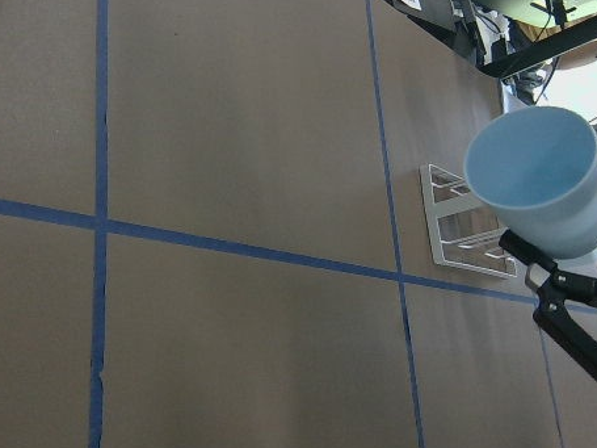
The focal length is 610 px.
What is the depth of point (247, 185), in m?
0.556
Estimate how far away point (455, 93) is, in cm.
96.2
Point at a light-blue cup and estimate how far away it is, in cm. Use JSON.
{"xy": [534, 164], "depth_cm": 42.8}
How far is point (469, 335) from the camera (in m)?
0.790
